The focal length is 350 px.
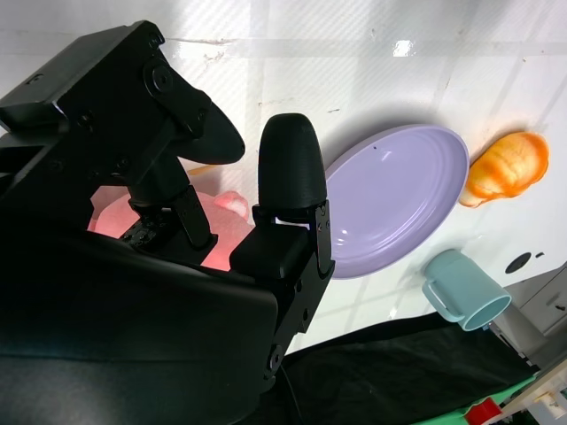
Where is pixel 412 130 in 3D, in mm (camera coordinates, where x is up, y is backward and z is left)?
(73, -301, -109)

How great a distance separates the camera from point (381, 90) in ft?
0.959

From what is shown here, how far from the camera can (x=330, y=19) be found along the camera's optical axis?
23.9 centimetres

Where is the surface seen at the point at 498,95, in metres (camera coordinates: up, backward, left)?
(0.121, -0.349, -0.214)

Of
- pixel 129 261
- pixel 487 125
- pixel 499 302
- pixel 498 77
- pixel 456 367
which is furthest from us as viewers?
pixel 456 367

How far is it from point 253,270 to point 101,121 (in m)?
0.061

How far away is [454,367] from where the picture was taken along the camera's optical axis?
38.26 inches

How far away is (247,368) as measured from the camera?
8.0 cm

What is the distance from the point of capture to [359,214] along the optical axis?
0.384 meters

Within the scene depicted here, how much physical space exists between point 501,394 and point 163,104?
4.026ft

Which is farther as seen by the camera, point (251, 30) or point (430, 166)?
point (430, 166)

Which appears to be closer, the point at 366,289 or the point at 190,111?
the point at 190,111

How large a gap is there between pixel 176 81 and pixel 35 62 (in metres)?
0.159

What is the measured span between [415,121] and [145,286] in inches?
12.70

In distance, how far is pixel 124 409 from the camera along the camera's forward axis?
59mm

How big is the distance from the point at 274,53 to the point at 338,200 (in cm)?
16.3

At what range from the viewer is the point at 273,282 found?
109mm

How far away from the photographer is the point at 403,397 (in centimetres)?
88.0

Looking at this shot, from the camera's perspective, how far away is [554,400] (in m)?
2.184

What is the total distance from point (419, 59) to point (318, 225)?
229mm

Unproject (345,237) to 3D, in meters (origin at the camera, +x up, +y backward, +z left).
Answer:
(-0.026, -0.399, -0.067)

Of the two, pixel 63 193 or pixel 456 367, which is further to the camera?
pixel 456 367

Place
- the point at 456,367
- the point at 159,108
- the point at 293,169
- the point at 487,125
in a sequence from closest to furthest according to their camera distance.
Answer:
the point at 159,108, the point at 293,169, the point at 487,125, the point at 456,367
